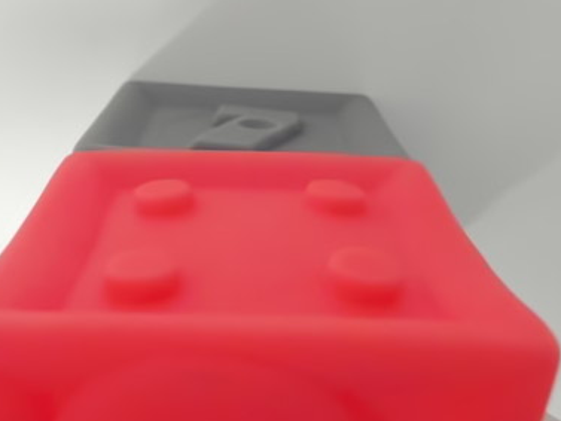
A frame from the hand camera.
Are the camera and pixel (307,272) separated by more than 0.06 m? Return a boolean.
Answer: true
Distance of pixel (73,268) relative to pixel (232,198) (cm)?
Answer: Roughly 2.5 cm in a straight line.
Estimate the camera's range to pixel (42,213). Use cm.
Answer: 8.5 cm from the camera.
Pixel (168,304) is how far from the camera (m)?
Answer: It's about 0.071 m away.
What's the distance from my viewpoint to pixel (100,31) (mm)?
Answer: Roughly 159 mm.
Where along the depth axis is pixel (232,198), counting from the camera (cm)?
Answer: It's about 9.5 cm away.
